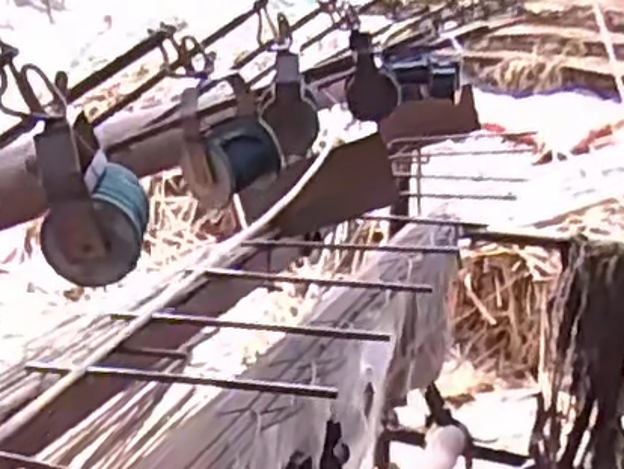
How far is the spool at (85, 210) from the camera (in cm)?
44.1
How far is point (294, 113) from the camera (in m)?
0.69
